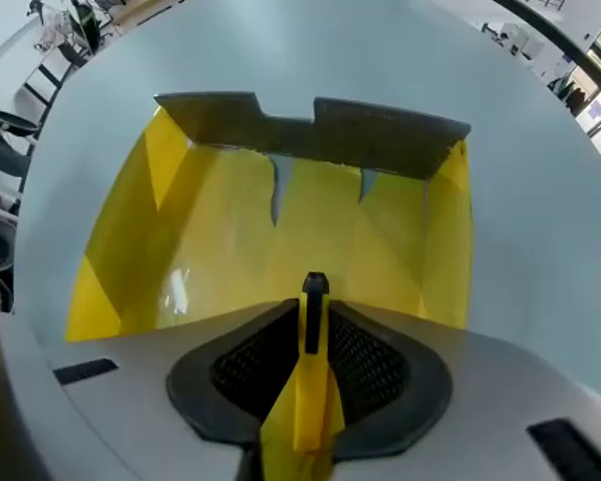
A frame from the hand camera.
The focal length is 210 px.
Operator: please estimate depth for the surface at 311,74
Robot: approx. 15.9 centimetres
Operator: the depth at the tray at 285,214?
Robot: approx. 13.1 centimetres
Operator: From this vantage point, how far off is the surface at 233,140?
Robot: approx. 13.1 centimetres
